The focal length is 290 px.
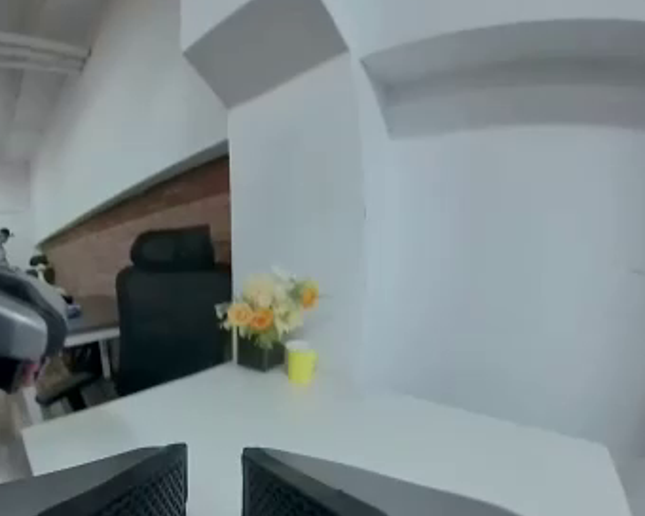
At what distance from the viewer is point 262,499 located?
78mm

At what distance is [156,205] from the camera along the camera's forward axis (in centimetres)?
109.1

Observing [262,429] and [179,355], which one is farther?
[179,355]

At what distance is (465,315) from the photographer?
22.62 inches

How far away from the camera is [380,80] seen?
59.9 centimetres

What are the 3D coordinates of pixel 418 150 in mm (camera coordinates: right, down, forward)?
(201, -217, 609)

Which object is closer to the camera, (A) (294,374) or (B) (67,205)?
(A) (294,374)

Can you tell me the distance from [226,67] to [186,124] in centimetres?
33.5

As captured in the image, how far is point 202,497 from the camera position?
0.22 metres

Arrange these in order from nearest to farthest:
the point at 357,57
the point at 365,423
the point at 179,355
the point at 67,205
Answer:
1. the point at 365,423
2. the point at 357,57
3. the point at 179,355
4. the point at 67,205

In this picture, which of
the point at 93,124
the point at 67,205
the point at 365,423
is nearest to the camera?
the point at 365,423

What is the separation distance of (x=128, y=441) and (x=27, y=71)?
8.892 ft

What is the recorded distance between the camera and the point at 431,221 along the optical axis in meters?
0.60

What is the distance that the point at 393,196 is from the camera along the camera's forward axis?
63.8 centimetres

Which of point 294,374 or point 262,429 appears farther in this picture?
point 294,374

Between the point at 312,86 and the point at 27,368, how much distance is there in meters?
0.64

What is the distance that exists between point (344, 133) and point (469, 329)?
1.428 ft

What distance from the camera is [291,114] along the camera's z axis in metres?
0.59

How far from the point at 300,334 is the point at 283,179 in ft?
1.09

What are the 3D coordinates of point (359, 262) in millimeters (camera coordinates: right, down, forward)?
(68, 8, 551)

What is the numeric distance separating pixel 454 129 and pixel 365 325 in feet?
1.36

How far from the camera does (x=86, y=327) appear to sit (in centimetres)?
75.6

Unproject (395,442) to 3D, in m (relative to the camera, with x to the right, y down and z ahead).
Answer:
(0.120, 0.254, 0.377)
